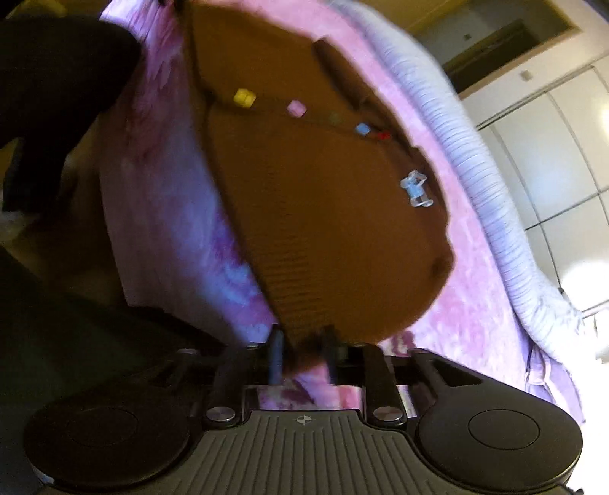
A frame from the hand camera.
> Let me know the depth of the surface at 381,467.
4.2 cm
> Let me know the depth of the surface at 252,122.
18.5 cm
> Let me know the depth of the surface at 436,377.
7.3 cm
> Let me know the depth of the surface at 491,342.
46.2 cm
